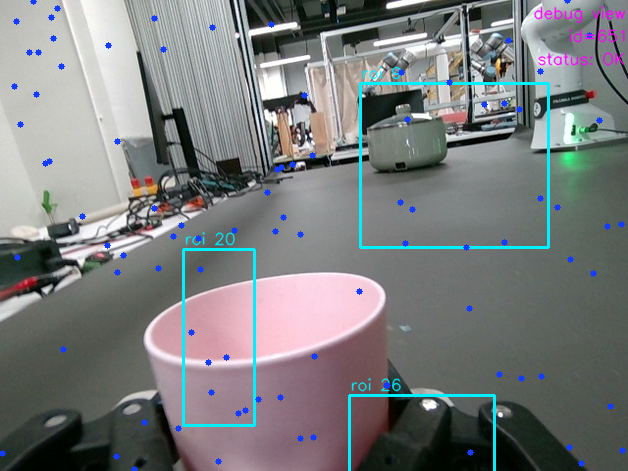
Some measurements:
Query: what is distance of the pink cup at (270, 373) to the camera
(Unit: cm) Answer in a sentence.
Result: As far as I can tell, the pink cup at (270, 373) is 8.9 centimetres from the camera.
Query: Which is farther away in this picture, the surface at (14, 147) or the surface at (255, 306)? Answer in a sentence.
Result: Depth comparison of the surface at (14, 147) and the surface at (255, 306): the farther is the surface at (14, 147).
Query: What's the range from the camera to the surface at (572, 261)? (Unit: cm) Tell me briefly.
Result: The depth of the surface at (572, 261) is 32.4 centimetres.
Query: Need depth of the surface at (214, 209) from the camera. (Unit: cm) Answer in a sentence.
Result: The surface at (214, 209) appears at a camera distance of 104.5 centimetres.
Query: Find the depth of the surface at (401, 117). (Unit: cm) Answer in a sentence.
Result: From where the picture was taken, the surface at (401, 117) is about 115.3 centimetres away.
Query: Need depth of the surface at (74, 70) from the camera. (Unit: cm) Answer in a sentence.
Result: The camera sees the surface at (74, 70) at a depth of 237.1 centimetres.
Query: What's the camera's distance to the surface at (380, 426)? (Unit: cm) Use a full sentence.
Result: The distance between the camera and the surface at (380, 426) comes out to 10.9 centimetres.
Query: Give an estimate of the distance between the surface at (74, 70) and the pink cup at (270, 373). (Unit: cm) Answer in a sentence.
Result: The actual distance between the surface at (74, 70) and the pink cup at (270, 373) is close to 295.4 centimetres.
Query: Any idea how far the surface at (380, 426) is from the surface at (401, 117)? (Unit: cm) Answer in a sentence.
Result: In the real scene, the surface at (380, 426) and the surface at (401, 117) are separated by 115.3 centimetres, point to point.
